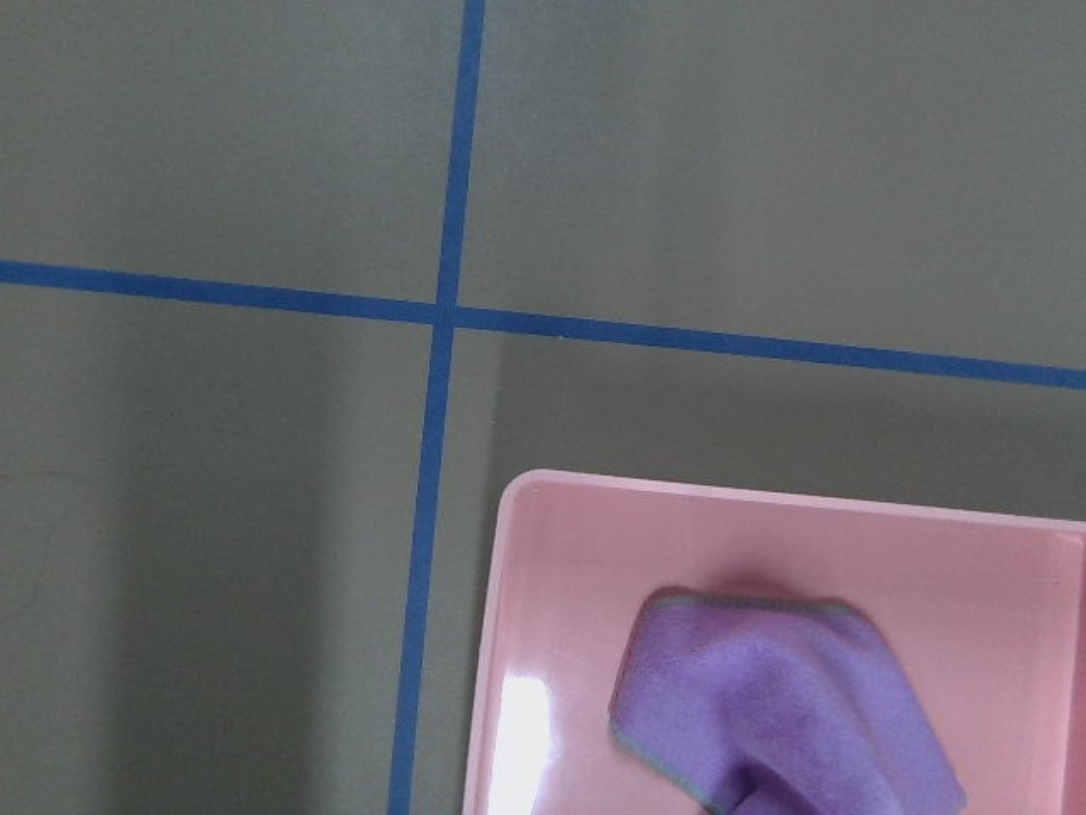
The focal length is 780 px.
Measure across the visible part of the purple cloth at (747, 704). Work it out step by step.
Actual span ≈ 14.9 cm
Endpoints: (613, 704), (918, 704)
Apparent span = 918 - 613 = 305 px
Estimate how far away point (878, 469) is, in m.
0.40
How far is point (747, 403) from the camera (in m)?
0.40
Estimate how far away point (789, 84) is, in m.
0.40
